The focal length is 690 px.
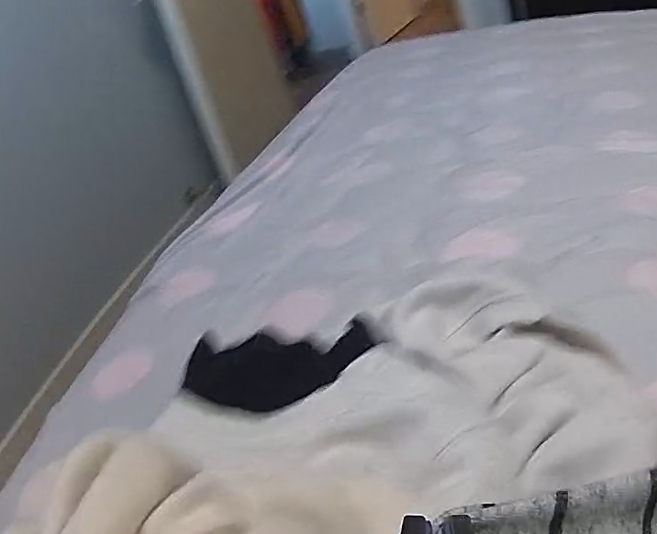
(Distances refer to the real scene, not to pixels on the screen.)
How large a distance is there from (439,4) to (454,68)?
2.753m

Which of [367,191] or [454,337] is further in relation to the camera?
[367,191]

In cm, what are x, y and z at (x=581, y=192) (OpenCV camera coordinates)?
(25.4, -8.1, 65.4)

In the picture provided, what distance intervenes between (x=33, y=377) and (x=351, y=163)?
3.238 feet

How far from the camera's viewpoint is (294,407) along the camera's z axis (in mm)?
442

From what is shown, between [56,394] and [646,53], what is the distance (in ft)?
4.658

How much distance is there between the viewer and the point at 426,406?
1.204 ft

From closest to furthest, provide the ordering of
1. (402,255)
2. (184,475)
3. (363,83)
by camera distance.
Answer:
(184,475) < (402,255) < (363,83)

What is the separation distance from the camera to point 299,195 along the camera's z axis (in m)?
0.857

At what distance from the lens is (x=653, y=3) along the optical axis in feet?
6.143

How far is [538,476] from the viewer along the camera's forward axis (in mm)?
330

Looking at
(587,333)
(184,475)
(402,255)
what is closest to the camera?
(184,475)

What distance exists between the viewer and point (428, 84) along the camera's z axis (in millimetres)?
1106

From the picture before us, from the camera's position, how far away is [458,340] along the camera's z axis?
46.8 centimetres

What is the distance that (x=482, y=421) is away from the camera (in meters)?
0.359

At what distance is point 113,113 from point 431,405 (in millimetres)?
1582

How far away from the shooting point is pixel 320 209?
797 millimetres

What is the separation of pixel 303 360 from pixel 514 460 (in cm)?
20.8

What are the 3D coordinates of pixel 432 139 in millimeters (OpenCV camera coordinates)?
(134, -172, 885)

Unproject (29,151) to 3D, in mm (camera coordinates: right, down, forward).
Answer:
(-715, -286, 1488)

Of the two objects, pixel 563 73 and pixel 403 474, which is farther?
pixel 563 73

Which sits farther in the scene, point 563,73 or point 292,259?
point 563,73

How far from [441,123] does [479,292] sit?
484 mm
